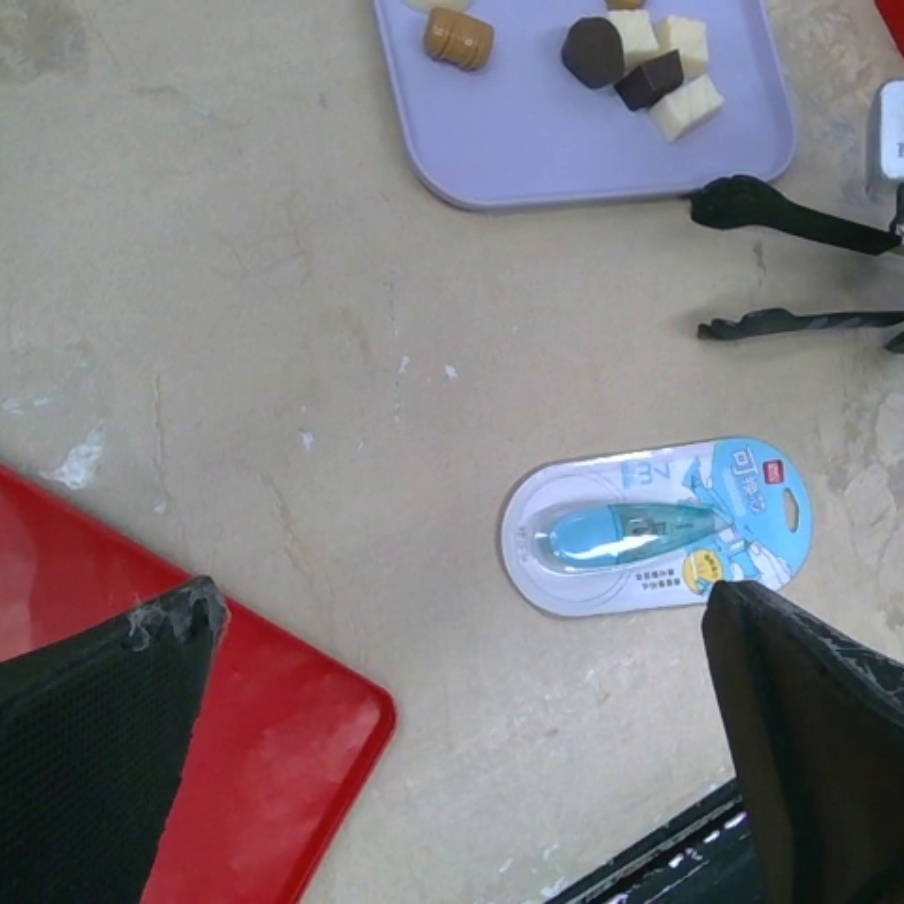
Projected onto the approach axis, the distance from the fingertips to the lilac plastic tray seen at <524, 140> comes to 11.8 inches.
The TCP must translate sideways to align with the lilac plastic tray seen at <524, 140>, by 0.4 inches to the right.
